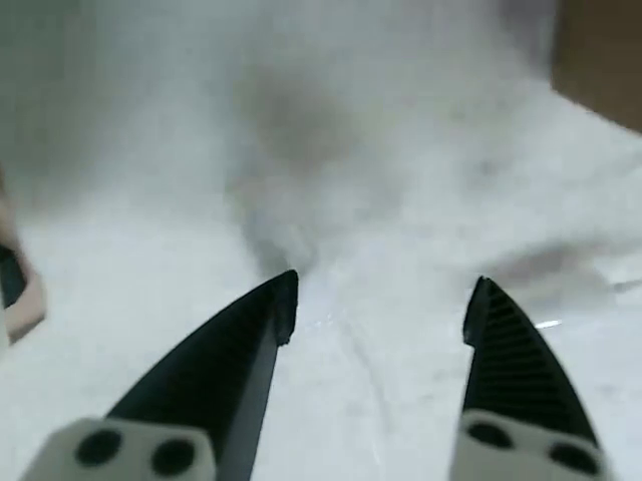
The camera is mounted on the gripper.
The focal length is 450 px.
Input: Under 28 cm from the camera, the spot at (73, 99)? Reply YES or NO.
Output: YES
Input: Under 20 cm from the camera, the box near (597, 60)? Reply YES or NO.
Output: YES
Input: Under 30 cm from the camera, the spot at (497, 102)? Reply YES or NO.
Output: YES
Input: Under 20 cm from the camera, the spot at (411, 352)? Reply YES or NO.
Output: YES
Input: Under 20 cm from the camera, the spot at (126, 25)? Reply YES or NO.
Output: YES
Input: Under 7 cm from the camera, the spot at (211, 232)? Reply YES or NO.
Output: NO
